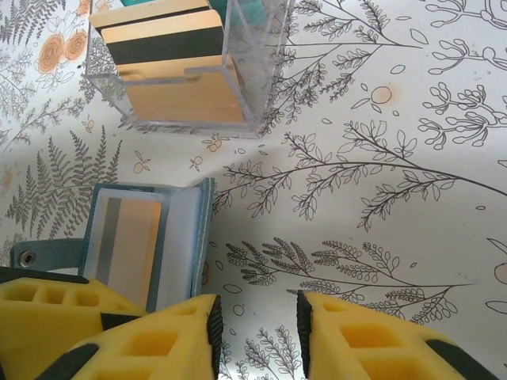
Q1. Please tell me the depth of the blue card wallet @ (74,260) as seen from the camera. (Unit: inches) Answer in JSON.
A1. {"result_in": 8}

